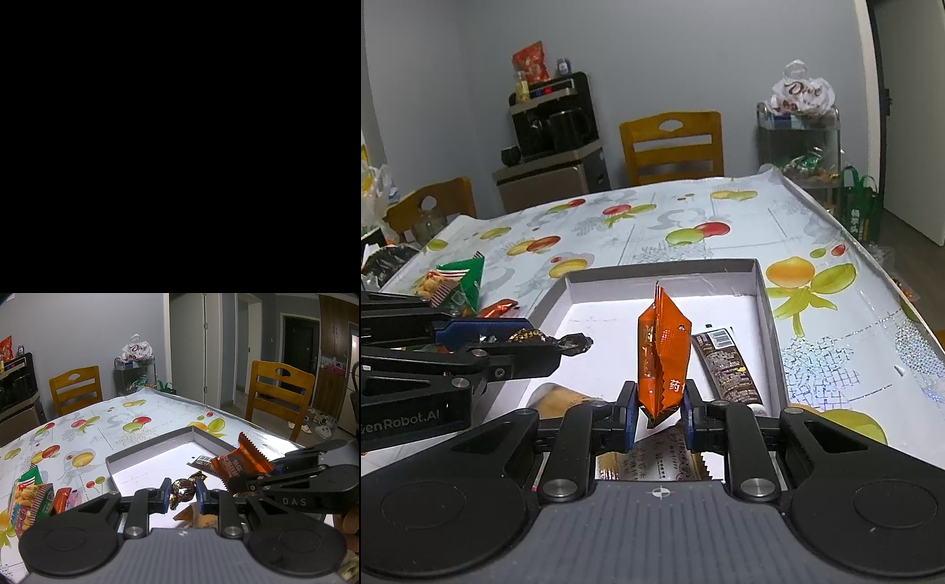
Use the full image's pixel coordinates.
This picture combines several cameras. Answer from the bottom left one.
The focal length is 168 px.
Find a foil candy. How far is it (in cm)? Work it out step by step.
Pixel: (183, 490)
Endpoints: (180, 478), (192, 499)
Span in the image = sqrt((192 - 180)**2 + (499 - 478)**2) = 24 px
Actual span ~ 2.1 cm
Depth = focal length * actual span / span in the image = 168 * 2.1 / 24 = 14.7 cm
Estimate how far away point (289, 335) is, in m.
2.572
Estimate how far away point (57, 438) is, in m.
0.399
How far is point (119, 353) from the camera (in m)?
1.279
